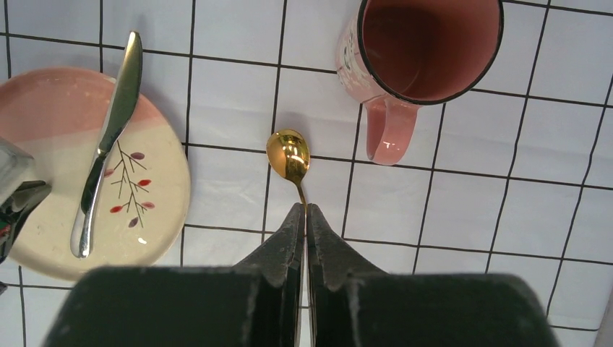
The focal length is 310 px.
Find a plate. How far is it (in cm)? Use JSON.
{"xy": [56, 97], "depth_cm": 28.3}
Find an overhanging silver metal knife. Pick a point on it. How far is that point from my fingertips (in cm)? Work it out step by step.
Where the fingertips would meet: at (305, 209), depth ≈ 14.9 cm
Overhanging silver metal knife: at (124, 97), depth ≈ 28.0 cm
Forward = object depth − fingertip depth = 28.0 − 14.9 = 13.1 cm
Right of the fingertips ≈ -16.5 cm
Down from the fingertips ≈ -8.5 cm
Total distance = √(forward² + right² + down²) = √(13.1² + (-16.5)² + (-8.5)²) = 22.7 cm
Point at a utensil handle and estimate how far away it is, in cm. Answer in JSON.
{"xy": [84, 220], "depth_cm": 30.5}
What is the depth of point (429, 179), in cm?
31.8
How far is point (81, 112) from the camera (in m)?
0.29
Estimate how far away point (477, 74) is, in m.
0.19
